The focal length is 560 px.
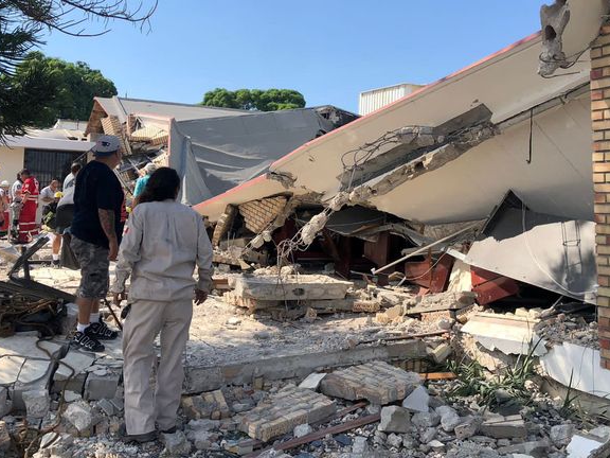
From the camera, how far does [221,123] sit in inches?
446

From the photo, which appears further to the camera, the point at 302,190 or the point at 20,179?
the point at 20,179

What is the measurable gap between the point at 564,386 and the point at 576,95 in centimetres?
235

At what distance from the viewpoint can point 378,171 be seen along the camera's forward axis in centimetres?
605

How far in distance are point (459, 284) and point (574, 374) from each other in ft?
7.01

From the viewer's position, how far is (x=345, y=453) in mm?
3429

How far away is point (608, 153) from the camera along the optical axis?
3.77 m

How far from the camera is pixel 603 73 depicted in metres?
3.76

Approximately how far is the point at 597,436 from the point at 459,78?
298 cm

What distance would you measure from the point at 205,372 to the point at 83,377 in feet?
2.80

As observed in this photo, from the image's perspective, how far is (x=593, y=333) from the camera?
14.3 feet

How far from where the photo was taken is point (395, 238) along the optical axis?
7703mm

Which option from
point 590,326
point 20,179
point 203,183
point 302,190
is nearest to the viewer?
point 590,326

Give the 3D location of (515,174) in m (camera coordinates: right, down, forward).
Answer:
(2.10, -0.54, 5.59)

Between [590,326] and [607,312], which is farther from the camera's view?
[590,326]

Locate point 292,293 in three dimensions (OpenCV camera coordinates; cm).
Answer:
(-13, 70, 613)

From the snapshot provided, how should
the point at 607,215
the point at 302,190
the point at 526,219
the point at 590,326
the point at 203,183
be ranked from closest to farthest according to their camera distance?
the point at 607,215 → the point at 590,326 → the point at 526,219 → the point at 302,190 → the point at 203,183

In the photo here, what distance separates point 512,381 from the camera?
447 cm

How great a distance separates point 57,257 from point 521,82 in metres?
7.33

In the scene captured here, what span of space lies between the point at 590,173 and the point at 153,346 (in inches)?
160

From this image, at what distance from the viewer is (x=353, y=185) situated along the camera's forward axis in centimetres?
632

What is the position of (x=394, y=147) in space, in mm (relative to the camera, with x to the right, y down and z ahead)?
(922, -834, 5781)
